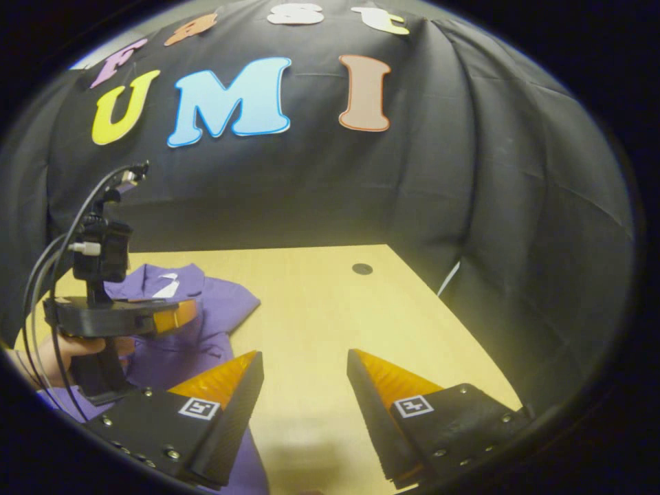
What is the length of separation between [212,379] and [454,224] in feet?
2.36

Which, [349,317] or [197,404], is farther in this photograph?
[349,317]

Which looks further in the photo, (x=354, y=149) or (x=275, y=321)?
(x=354, y=149)

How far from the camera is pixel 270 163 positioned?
0.51 metres

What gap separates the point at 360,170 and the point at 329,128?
0.513 ft

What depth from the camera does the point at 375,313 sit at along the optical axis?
39.0 cm

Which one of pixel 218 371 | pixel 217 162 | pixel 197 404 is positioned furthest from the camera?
pixel 217 162

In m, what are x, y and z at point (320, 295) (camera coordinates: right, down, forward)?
(-0.019, 0.109, 0.436)

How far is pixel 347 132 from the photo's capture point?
51.2cm

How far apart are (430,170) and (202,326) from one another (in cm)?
70.8

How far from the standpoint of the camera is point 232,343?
0.29 meters

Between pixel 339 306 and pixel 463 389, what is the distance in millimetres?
347

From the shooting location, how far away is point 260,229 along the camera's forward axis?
0.59m

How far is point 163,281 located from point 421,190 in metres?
0.75

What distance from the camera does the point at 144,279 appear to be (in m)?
0.39

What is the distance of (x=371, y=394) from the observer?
8.5 cm

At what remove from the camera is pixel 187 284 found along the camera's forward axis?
0.41 m

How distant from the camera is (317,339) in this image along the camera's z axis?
0.32m

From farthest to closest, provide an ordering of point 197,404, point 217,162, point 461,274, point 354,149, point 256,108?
point 461,274, point 354,149, point 217,162, point 256,108, point 197,404

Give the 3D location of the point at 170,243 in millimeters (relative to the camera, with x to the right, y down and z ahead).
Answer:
(-487, -17, 549)

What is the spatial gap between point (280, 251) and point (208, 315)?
0.30m

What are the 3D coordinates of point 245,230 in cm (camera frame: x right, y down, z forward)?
(-23.6, -5.5, 58.7)

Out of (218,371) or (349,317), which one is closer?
(218,371)
